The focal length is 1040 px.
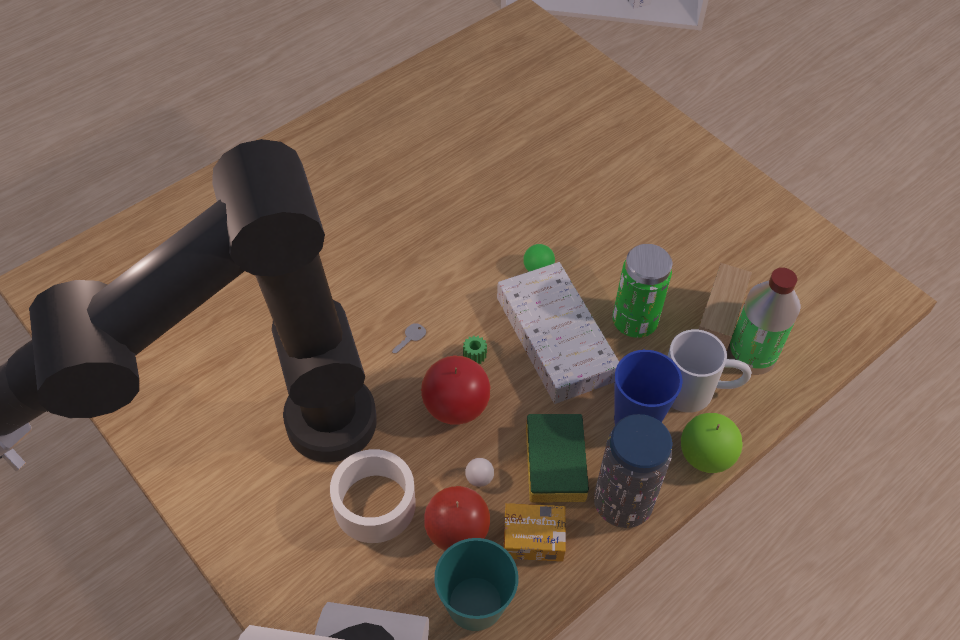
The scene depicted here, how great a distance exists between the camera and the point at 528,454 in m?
1.227

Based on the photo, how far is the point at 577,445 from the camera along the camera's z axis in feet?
4.015

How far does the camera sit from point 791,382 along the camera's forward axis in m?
1.317

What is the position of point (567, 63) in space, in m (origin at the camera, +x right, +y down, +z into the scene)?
(0.140, -0.411, 1.659)

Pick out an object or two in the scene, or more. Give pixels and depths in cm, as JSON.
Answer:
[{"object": "box", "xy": [557, 332], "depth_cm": 131.1}, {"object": "gear", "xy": [475, 349], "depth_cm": 133.4}]

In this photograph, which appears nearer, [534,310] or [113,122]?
[534,310]

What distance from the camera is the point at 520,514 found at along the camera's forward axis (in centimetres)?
117.2

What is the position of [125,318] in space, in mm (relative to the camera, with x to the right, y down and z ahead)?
(-306, -1, 893)

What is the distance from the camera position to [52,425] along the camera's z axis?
7.189 feet

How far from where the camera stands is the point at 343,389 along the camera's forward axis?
113.2cm

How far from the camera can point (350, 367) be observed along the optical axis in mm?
1103

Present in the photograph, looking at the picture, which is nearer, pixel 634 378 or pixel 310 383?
pixel 310 383

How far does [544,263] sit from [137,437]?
56.0 cm

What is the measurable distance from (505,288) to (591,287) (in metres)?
0.127

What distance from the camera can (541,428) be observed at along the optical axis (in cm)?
123.6

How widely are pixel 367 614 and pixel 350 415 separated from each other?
0.947ft

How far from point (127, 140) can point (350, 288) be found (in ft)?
5.066

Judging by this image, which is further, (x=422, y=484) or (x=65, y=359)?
(x=422, y=484)
